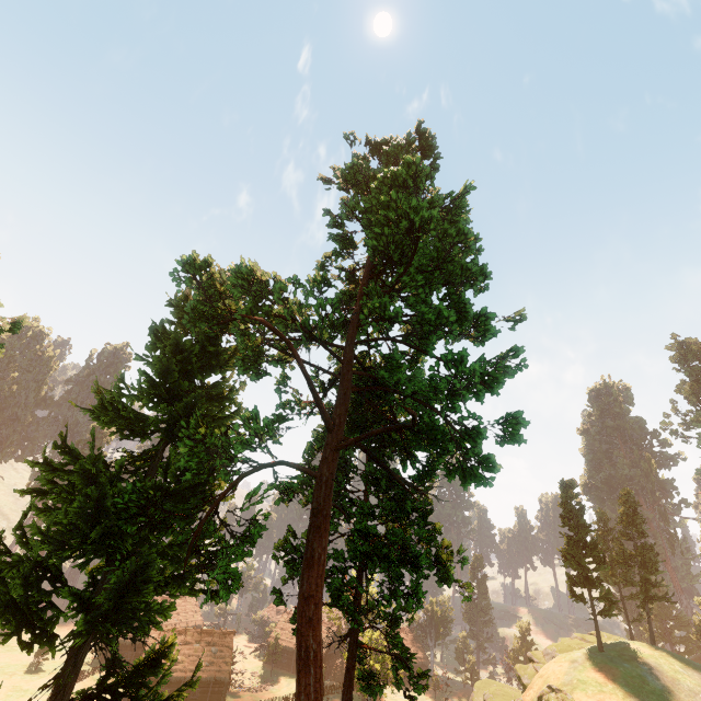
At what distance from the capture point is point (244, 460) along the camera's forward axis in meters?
14.2

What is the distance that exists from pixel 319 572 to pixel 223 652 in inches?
2338

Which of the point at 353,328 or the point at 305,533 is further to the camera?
the point at 305,533

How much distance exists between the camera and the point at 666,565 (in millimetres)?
70250

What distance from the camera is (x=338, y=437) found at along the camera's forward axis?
14.3 m

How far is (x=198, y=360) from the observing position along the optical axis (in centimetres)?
1911

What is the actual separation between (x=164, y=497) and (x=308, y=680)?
958cm

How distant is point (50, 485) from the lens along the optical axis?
1352 cm

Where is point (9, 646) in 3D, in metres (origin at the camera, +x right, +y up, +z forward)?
(-52.90, -45.94, 54.34)

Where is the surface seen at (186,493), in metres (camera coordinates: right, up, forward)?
(-7.32, -6.39, 15.67)

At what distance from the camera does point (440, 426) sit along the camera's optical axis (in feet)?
56.1

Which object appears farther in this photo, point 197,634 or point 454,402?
point 197,634

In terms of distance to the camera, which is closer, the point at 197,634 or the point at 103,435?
the point at 197,634

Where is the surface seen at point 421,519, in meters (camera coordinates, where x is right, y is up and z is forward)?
(4.05, -9.71, 20.11)

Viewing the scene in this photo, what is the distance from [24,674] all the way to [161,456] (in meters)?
59.4

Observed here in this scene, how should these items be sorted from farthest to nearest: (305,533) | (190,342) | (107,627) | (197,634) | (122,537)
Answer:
(197,634) > (305,533) > (190,342) > (122,537) > (107,627)

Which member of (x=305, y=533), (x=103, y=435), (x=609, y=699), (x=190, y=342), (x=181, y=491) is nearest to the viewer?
(x=181, y=491)

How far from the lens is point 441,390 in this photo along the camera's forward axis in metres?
12.1

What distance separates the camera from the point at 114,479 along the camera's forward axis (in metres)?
14.7

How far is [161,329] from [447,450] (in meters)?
17.3

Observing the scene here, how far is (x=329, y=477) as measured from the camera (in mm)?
13250

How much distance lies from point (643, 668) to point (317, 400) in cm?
4396

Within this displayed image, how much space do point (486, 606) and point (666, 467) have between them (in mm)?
50535
